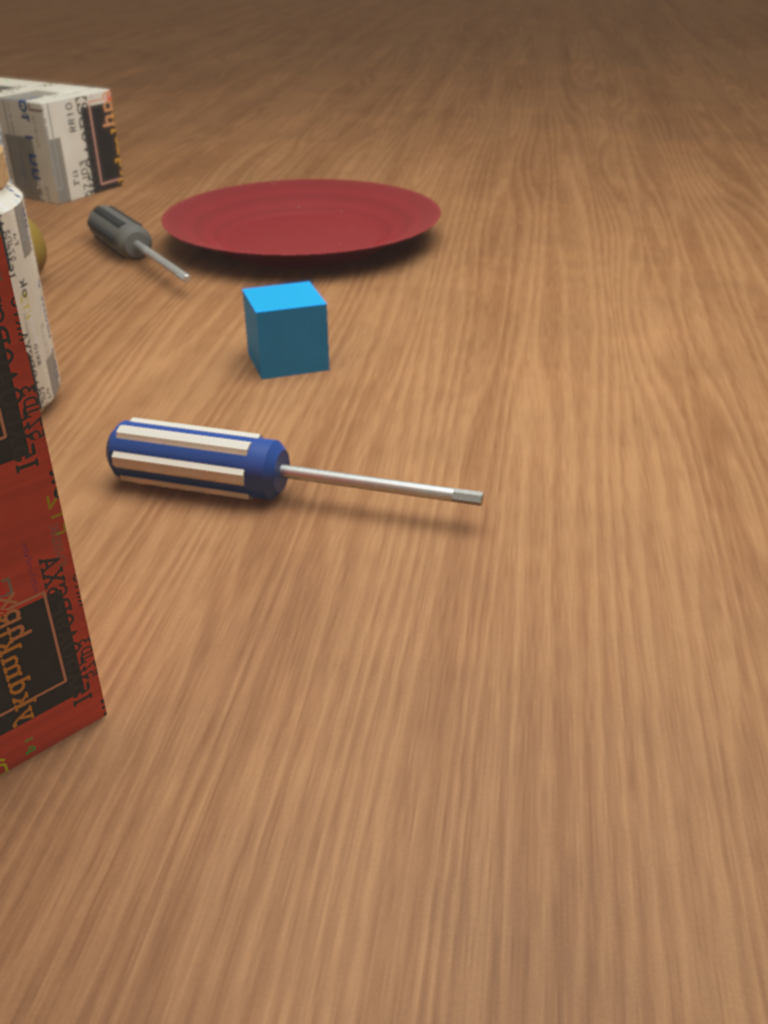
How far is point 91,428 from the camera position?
397mm

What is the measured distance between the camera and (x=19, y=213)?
371mm

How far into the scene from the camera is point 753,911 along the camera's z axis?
0.204 m

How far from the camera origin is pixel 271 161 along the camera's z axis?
80.9cm

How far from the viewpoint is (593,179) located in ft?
2.447

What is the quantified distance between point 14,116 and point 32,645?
1.884 feet

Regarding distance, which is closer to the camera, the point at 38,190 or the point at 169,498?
the point at 169,498

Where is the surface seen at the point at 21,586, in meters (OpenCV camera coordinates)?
(-0.083, 0.017, 0.221)

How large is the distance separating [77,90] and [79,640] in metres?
0.593

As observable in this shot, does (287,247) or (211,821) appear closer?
(211,821)

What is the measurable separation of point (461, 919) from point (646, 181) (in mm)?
660

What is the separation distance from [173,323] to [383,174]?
33.7cm

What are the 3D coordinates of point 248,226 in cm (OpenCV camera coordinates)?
(-8.9, -18.7, 63.1)

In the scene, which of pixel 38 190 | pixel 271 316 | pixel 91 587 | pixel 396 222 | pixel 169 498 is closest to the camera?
pixel 91 587

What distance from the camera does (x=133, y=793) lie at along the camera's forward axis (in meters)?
0.233

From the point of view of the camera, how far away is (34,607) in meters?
0.226

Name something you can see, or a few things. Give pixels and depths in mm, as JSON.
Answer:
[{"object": "screwdriver", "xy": [234, 464], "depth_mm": 335}]

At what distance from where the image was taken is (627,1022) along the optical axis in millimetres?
184
